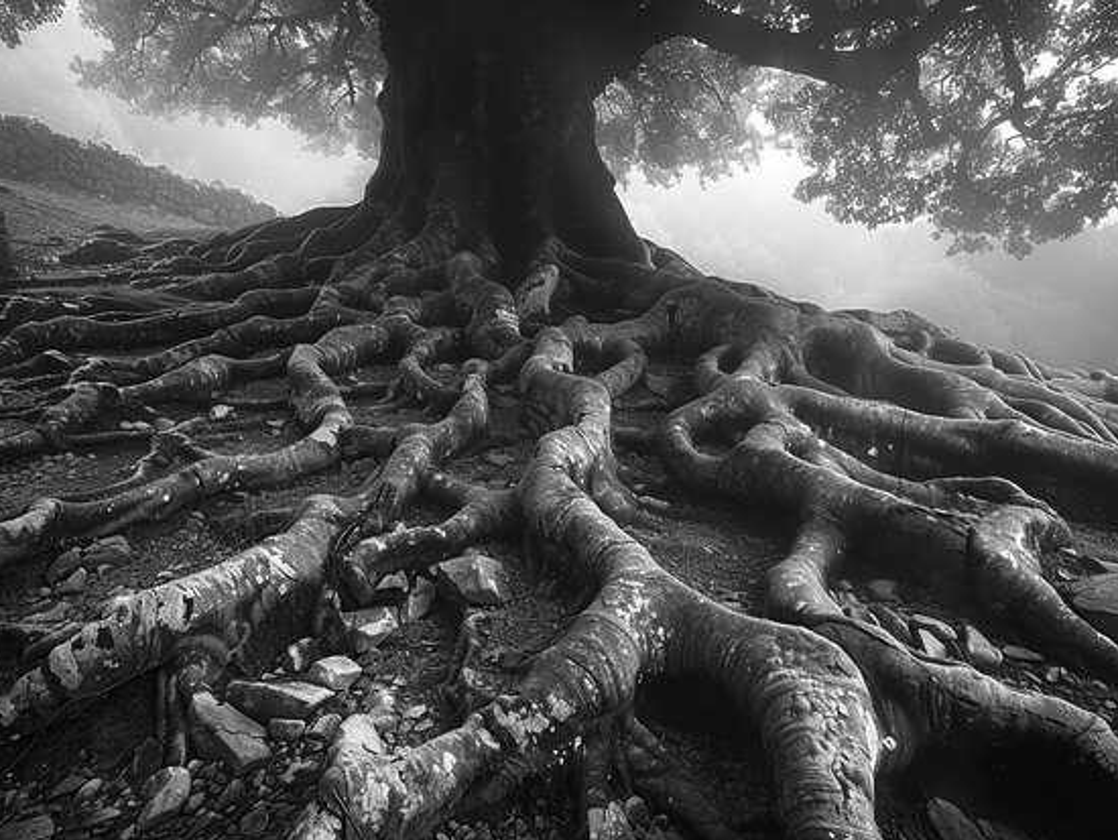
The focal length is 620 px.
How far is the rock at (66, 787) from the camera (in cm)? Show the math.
Edges: (54, 800), (82, 774)
Real size ~ 11.3 cm
Size in the image = sqrt((82 - 54)**2 + (800 - 774)**2) = 38 px
Distance = focal length * real size / size in the image = 620 * 11.3 / 38 = 184.4 cm
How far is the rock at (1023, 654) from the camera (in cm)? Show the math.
Edges: (1001, 651), (1045, 659)
Real size ~ 17.9 cm
Size in the image = sqrt((1045 - 1001)**2 + (659 - 651)**2) = 45 px
Distance = focal length * real size / size in the image = 620 * 17.9 / 45 = 246.6 cm
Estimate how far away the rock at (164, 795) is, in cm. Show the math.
Edges: (188, 768), (136, 830)
Real size ~ 22.8 cm
Size in the image = sqrt((188 - 136)**2 + (830 - 768)**2) = 81 px
Distance = focal length * real size / size in the image = 620 * 22.8 / 81 = 174.5 cm
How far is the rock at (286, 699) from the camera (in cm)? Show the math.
Edges: (224, 694), (334, 697)
Real size ~ 36.6 cm
Size in the image = sqrt((334 - 224)**2 + (697 - 694)**2) = 110 px
Distance = focal length * real size / size in the image = 620 * 36.6 / 110 = 206.3 cm
